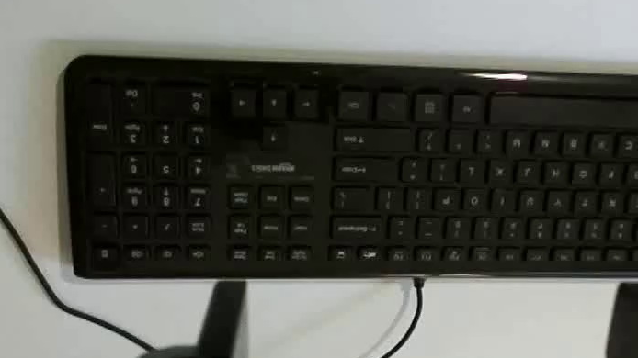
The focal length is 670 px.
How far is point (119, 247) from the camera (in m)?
0.42
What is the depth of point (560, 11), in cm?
42.1
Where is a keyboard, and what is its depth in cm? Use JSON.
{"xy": [261, 168], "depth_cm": 41.8}
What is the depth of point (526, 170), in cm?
43.6
